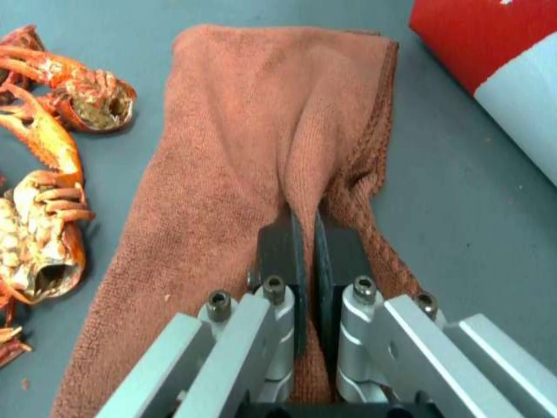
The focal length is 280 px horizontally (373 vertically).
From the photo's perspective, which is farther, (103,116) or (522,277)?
(103,116)

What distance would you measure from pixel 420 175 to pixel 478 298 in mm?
53

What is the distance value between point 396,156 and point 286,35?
9.8cm

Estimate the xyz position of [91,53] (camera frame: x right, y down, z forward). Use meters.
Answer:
(-0.148, -0.095, 0.226)

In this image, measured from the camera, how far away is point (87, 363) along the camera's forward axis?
10.6cm

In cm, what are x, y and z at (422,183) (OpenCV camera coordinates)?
(7.4, -1.1, 14.4)

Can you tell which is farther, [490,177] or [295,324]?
[490,177]

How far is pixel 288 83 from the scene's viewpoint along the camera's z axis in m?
0.178

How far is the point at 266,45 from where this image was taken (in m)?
0.191

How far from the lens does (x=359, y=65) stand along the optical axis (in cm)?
17.6

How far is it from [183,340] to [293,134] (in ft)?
0.347

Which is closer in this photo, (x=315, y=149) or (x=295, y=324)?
(x=295, y=324)

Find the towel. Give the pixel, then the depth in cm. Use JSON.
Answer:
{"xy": [243, 151], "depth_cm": 15.6}

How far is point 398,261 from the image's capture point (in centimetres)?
12.0

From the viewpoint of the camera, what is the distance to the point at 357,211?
13.4cm

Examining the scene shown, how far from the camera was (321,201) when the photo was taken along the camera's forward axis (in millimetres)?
128

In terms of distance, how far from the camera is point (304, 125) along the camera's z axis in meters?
0.141

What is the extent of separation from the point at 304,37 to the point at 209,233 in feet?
0.412
